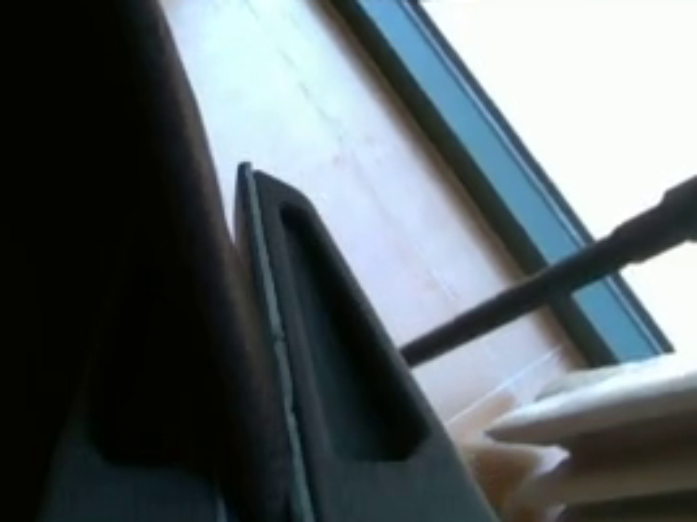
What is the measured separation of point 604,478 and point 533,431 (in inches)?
4.45

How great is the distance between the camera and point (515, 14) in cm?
150.6

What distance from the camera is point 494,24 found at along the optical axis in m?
1.525

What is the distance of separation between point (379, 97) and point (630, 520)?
0.730 m

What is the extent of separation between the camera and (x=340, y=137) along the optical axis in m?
1.391

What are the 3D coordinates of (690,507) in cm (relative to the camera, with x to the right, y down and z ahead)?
(37.6, 27.9, 106.0)

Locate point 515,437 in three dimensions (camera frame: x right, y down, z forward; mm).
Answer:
(227, 248, 1268)

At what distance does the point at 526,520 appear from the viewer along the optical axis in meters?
1.294

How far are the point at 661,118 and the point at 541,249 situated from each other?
25.6 cm

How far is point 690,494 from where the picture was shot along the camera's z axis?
3.478ft

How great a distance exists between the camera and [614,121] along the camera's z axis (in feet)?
4.680

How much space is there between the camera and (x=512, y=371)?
138.0 cm

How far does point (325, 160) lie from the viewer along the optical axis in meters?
1.365

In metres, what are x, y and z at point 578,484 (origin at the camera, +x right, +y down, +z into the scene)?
(0.291, 0.292, 1.197)

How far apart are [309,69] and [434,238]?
1.135ft

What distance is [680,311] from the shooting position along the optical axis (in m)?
1.393
